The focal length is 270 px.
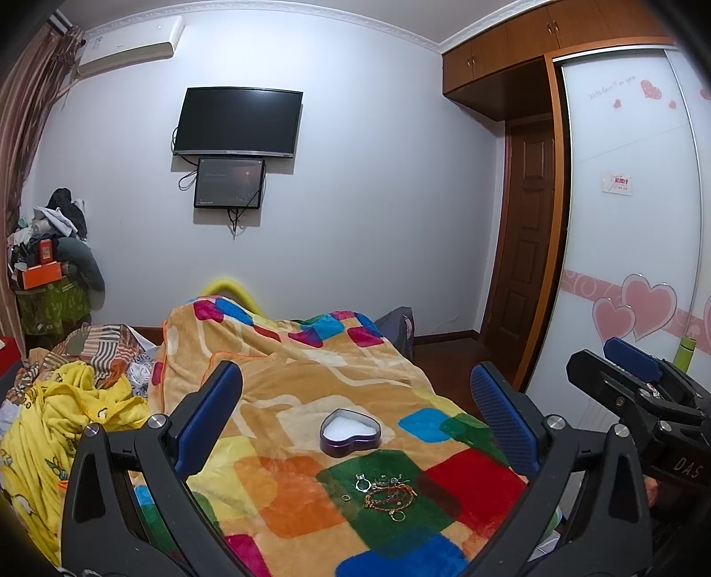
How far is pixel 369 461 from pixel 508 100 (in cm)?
230.2

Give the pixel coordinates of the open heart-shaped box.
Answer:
(350, 433)

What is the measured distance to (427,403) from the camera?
52.7cm

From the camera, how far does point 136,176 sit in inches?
44.98

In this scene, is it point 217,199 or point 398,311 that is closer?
point 217,199

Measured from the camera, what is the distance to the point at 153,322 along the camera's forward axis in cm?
139.3

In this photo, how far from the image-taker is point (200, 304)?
2.498 feet

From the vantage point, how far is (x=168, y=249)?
1.343 metres

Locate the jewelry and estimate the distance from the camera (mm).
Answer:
(384,493), 297 mm

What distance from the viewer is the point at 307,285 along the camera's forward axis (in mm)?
1719

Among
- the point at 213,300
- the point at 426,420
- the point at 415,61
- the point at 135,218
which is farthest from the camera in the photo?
the point at 415,61

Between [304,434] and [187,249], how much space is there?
141.6cm

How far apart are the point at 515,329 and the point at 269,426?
6.800ft

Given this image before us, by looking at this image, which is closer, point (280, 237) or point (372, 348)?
point (372, 348)

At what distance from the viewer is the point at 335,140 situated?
5.057ft

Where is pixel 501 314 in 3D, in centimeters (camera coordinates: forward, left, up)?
(206.8, -122.5, -23.7)

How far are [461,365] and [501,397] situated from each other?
2043 mm

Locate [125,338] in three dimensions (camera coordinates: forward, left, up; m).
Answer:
(0.802, 0.936, -0.212)

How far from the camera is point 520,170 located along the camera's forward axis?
181.7 centimetres
